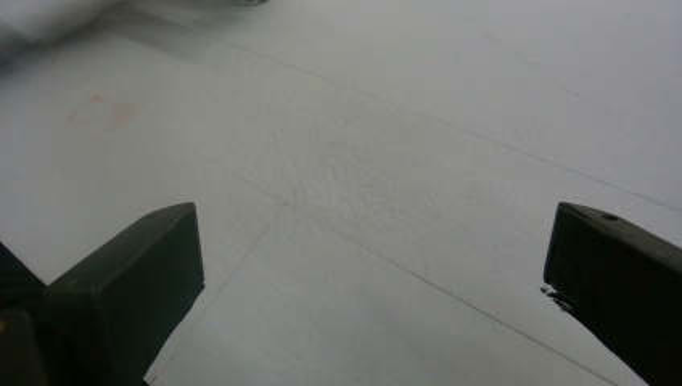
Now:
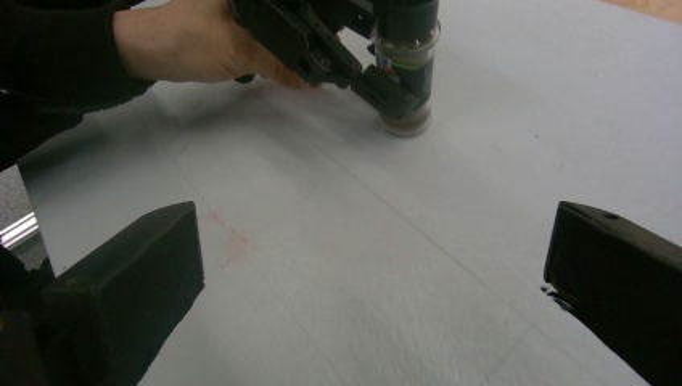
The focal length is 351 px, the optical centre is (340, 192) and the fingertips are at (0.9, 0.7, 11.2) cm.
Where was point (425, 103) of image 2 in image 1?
out of view
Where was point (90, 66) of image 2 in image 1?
out of view
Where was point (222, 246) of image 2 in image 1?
[107, 116]
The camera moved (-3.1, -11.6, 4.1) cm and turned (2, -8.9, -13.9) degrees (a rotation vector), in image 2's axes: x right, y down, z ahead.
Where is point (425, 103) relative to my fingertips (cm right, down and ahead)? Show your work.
Match in image 1: out of view, so can't triangulate
Depth ≈ 24.8 cm
Right of the camera = (x − centre x) × depth / focal length = (425 − 340) × 24.8 / 351 = 6.0 cm
Down from the camera = (y − centre y) × depth / focal length = (103 − 192) × 24.8 / 351 = -6.3 cm
Offset = (right, down, depth) − fingertips = (6.0, -6.3, 24.8) − (0.9, 0.7, 11.2) = (5.1, -7.0, 13.6) cm
Between the fingers? no
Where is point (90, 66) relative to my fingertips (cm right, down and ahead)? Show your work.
Match in image 1: out of view, so can't triangulate
Depth ≈ 24.0 cm
Right of the camera ≈ -17.3 cm
Down from the camera ≈ -8.7 cm
Offset = (right, down, depth) − fingertips = (-17.3, -8.7, 24.0) − (0.9, 0.7, 11.2) = (-18.2, -9.4, 12.8) cm
Between the fingers? no
